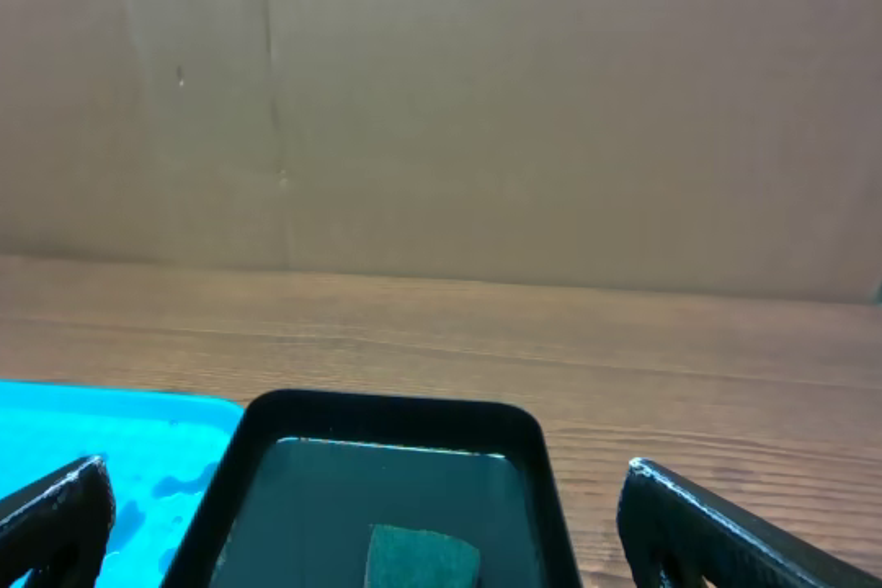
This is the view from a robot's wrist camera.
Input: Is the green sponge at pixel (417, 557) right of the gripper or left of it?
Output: right
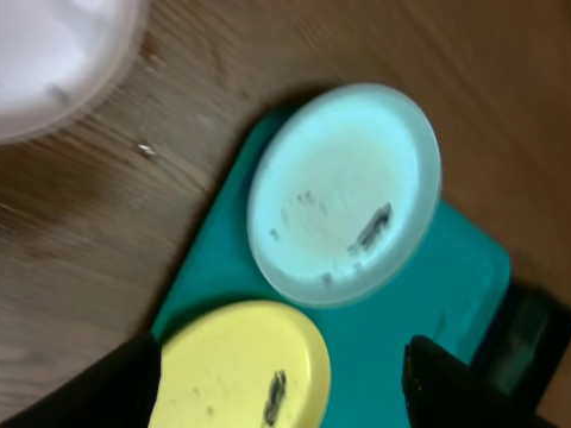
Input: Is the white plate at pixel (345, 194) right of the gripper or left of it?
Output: right
